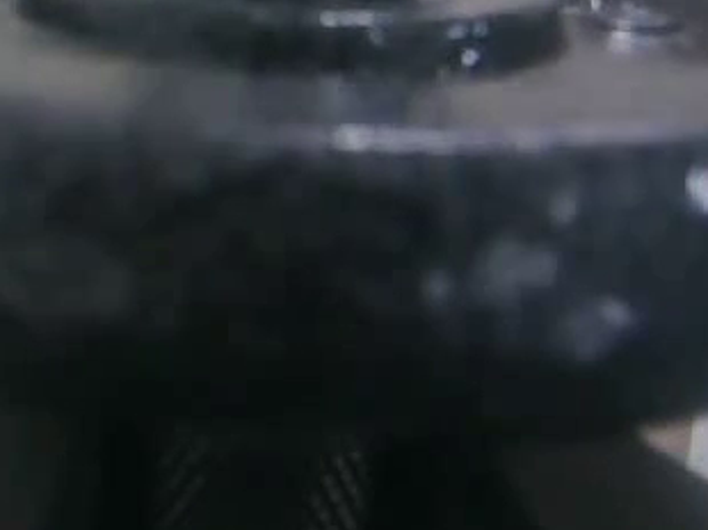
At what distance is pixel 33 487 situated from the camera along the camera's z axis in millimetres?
77

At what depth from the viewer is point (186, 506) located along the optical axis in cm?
9.3

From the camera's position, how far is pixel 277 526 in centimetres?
9.4

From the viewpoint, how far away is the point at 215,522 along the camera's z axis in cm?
9.3

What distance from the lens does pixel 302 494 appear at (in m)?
0.093

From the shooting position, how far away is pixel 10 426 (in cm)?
8.8
